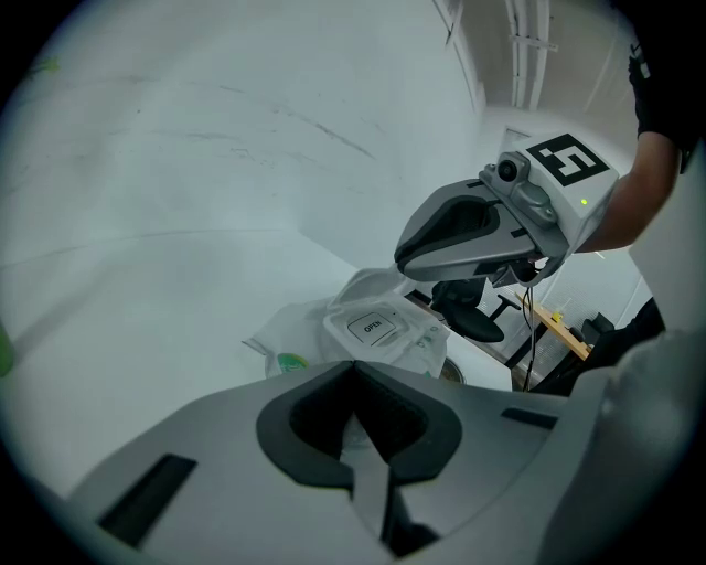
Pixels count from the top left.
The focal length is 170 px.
**Question:** From the camera, how far is the lid seen at (373, 326)? Reply in plain English.
**Answer:** Looking through the camera, the lid seen at (373, 326) is about 15.0 cm away.

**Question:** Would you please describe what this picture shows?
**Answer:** A fisheye view shows two grey grippers near a white plastic package on a white surface, with a person's arm at the right and a chair and desk in the background.

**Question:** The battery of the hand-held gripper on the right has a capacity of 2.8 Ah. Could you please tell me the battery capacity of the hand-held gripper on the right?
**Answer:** 2.8 Ah

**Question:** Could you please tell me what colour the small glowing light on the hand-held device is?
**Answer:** Yellow-green

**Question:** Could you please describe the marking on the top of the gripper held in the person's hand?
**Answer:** It has a black square marker with a white blocky pattern inside it.

